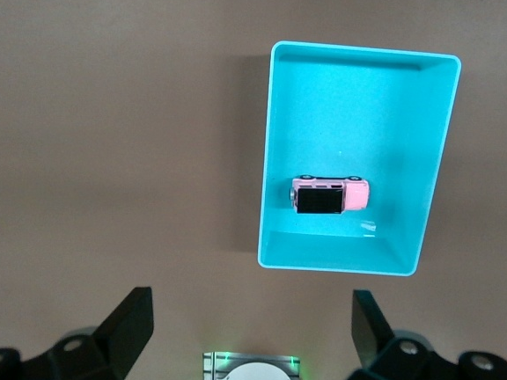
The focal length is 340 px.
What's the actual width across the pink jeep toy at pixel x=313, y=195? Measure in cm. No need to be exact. 6 centimeters
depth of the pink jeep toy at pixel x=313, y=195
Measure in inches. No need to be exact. 21 inches
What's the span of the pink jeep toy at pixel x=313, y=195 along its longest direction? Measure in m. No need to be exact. 0.12 meters
